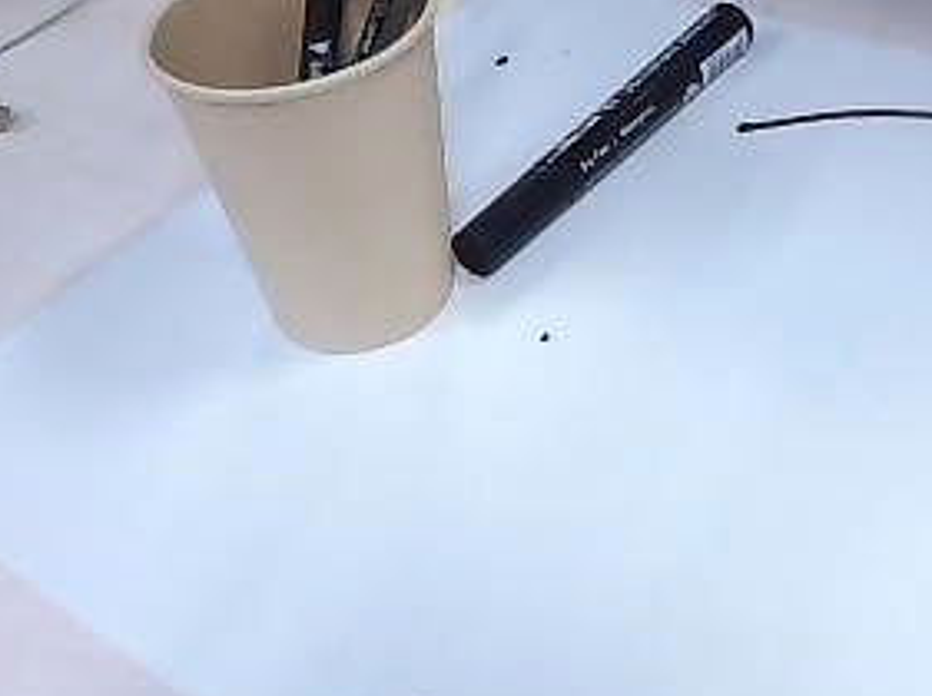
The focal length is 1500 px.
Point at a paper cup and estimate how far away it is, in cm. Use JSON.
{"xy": [323, 164], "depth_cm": 36.8}
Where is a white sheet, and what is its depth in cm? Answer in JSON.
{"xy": [787, 654], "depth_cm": 31.6}
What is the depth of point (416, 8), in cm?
39.0
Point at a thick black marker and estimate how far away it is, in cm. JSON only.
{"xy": [684, 71], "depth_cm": 48.0}
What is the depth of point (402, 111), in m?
0.37
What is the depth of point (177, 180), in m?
0.49
